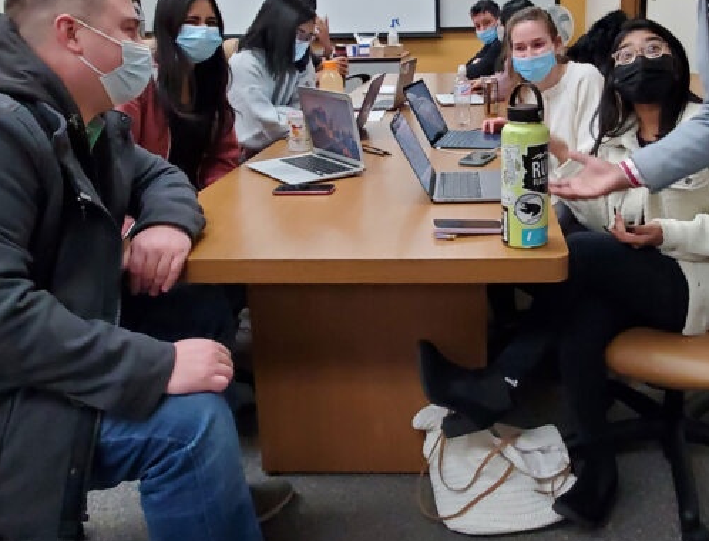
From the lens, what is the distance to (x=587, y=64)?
2545 mm

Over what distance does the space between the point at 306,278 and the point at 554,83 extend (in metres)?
1.65

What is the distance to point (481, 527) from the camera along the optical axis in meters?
1.61

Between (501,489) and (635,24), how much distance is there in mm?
1163

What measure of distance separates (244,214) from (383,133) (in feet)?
3.66

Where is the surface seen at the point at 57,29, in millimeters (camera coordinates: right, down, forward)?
(-455, -378, 1213)

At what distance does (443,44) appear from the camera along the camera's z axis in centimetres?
753

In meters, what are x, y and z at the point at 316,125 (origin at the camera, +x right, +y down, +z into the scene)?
(-0.10, -0.42, 2.19)

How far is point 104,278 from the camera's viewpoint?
1235mm

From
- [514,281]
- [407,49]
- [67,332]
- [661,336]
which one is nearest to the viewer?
[67,332]

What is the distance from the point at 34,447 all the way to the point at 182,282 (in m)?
0.37

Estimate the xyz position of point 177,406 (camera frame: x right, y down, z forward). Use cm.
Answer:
(-26, 20, 118)

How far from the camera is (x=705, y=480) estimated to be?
173cm

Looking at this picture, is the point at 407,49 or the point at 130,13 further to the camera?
the point at 407,49

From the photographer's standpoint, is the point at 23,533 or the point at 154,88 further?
the point at 154,88

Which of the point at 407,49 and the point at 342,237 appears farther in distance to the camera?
the point at 407,49

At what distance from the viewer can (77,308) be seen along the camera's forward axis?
120cm

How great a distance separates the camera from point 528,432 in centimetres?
178

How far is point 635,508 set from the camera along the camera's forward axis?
1.65m

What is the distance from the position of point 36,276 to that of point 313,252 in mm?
436

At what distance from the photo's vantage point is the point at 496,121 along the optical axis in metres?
2.56

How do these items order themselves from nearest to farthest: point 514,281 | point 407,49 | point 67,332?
1. point 67,332
2. point 514,281
3. point 407,49

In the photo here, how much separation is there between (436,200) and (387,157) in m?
0.58
